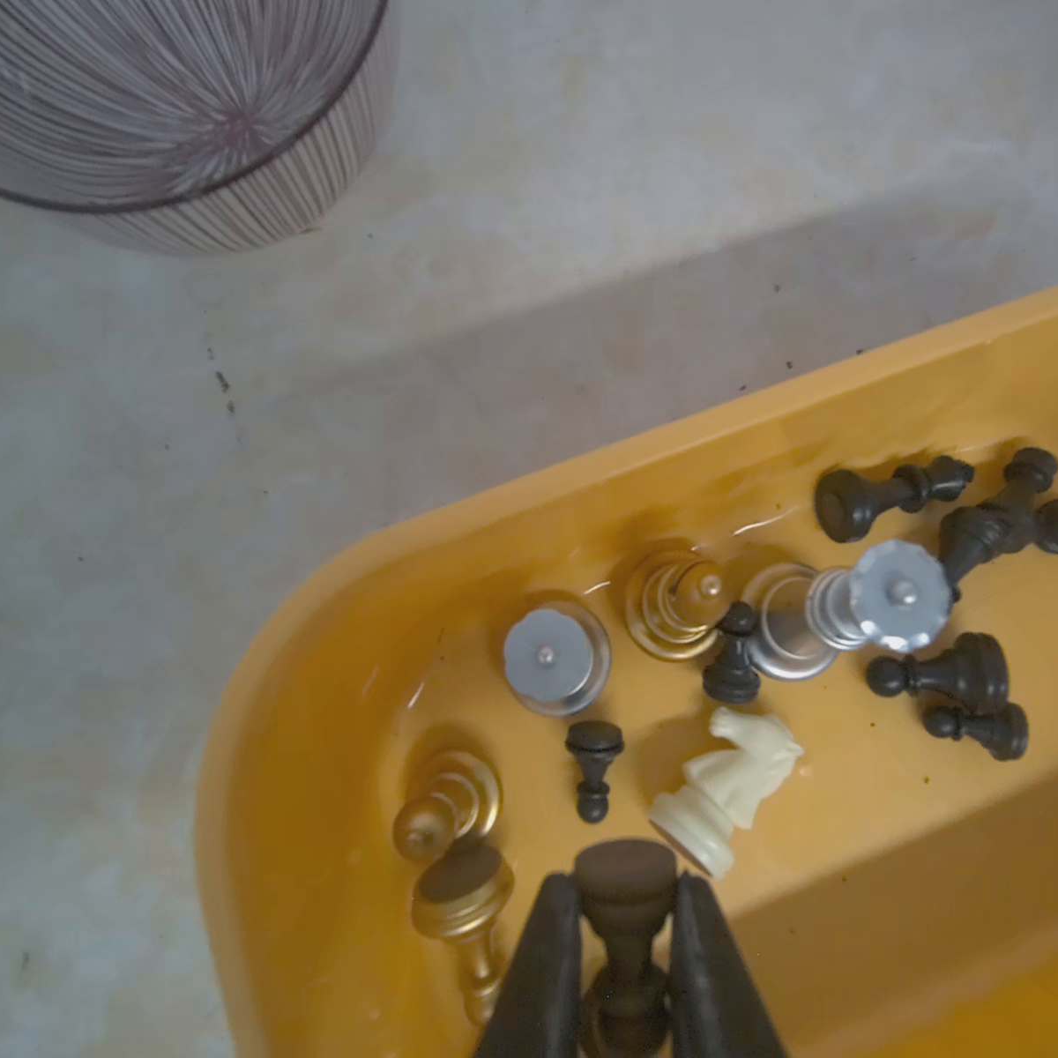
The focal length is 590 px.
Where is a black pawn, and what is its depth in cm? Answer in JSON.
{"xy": [597, 740], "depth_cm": 15.4}
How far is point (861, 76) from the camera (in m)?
0.192
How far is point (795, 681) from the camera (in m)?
0.166
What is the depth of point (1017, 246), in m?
0.188
